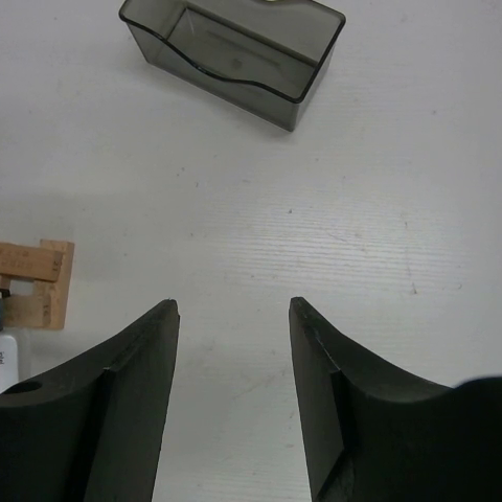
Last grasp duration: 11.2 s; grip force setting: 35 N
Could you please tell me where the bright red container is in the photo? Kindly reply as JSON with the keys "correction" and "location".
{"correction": "The container is see-through grey, not bright red.", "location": "at the top of the photo"}
Determine if the end effector, advanced 20 inches along its pointing direction, would still be short of the grey plastic bin at [235, 52].
No.
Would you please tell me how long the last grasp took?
The last grasp took 11.2 s.
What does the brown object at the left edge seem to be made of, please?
It seems to be wood.
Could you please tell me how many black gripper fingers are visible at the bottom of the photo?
There are two black gripper fingers visible.
